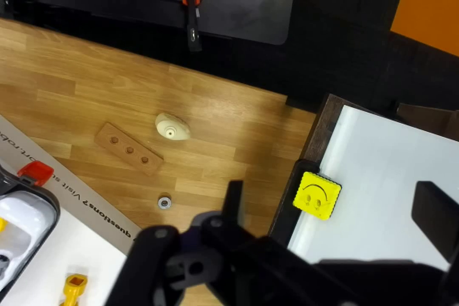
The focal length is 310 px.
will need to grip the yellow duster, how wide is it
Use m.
0.053 meters
